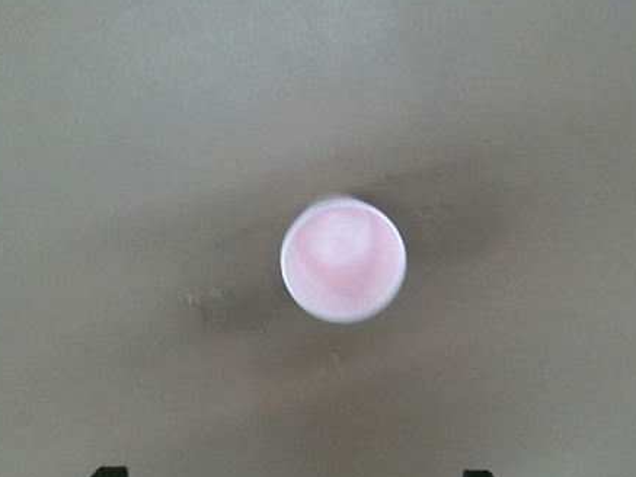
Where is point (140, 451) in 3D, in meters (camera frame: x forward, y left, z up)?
(0.464, 0.148, -0.178)

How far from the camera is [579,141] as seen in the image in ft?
1.353

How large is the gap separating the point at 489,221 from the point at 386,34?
6.12 inches

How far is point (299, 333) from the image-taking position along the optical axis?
1.453 feet

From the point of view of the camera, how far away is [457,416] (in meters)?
0.467

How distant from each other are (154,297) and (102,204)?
0.258 feet

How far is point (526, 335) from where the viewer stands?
0.450 meters

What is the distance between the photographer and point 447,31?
0.390 meters

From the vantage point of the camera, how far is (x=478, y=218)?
424 millimetres

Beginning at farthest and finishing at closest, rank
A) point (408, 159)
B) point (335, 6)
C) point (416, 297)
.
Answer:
1. point (416, 297)
2. point (408, 159)
3. point (335, 6)

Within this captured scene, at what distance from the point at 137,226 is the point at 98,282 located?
0.055m

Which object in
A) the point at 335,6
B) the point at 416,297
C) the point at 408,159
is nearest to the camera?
the point at 335,6

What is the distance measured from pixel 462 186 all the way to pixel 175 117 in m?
0.211

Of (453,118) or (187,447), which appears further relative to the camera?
(187,447)

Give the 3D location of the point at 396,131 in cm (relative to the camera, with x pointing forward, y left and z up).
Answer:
(40.6, -5.6, 7.6)

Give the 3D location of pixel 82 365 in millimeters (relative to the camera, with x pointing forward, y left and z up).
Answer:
(443, 186, -101)

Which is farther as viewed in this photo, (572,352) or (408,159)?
(572,352)

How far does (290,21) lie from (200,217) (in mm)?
150

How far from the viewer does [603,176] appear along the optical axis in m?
0.420

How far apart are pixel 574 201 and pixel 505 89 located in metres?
0.101

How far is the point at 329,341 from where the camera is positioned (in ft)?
1.462

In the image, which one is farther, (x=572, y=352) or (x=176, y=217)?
(x=572, y=352)

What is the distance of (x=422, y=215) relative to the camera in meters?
0.423
